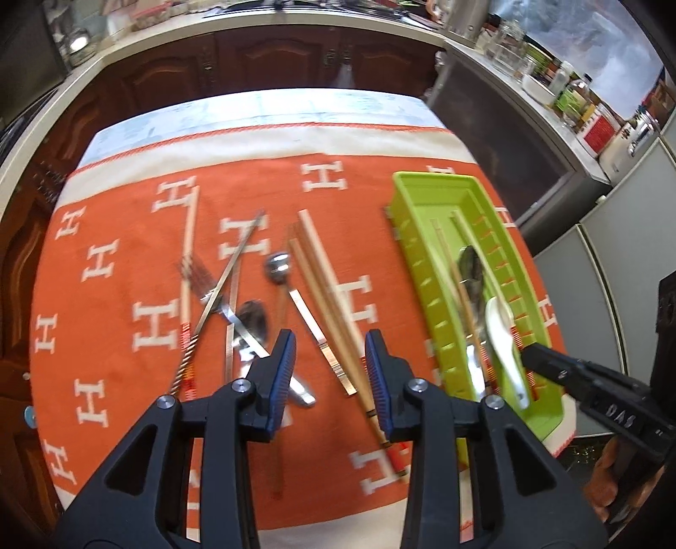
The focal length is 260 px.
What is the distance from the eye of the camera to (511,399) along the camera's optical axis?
7.67 inches

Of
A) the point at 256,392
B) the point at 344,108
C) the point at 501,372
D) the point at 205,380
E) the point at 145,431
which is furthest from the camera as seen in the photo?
the point at 344,108

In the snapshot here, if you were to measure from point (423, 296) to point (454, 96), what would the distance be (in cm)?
79.5

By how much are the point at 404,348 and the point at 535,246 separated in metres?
0.637

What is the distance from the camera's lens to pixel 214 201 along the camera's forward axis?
250 millimetres

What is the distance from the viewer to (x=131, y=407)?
0.148 meters

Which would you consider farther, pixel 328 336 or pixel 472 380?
pixel 328 336

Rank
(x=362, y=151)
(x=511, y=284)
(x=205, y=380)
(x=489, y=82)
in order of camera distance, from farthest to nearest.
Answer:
(x=489, y=82)
(x=362, y=151)
(x=511, y=284)
(x=205, y=380)

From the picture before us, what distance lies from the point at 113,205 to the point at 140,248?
0.094 m

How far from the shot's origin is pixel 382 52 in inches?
24.45

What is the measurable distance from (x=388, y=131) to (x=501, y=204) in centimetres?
20.6

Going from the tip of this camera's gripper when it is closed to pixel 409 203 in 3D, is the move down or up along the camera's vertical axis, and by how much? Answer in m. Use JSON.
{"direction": "up", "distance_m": 0.091}

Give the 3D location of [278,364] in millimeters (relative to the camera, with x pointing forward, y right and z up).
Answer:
(90, -20, -37)

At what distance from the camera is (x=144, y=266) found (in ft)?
0.678

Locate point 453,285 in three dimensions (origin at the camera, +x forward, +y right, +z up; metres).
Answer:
(0.226, 0.114, -0.018)

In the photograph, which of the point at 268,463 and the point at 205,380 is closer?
the point at 268,463

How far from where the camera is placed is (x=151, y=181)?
0.251m

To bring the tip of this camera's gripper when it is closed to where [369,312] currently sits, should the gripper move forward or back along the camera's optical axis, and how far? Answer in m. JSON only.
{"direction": "forward", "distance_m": 0.093}

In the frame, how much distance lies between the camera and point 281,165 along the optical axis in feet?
0.937

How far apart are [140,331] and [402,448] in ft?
0.806

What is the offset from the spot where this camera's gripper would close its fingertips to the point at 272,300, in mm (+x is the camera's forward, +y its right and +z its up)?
(85, -50, 6)

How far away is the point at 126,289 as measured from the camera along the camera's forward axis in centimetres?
19.3

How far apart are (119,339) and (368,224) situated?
0.274 meters

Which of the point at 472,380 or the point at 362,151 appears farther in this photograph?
the point at 362,151

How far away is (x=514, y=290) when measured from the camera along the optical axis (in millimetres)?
228

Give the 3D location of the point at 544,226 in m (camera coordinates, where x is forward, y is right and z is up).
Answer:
(0.506, 0.556, 0.103)

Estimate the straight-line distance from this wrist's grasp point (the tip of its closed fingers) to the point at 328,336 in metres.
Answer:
0.081
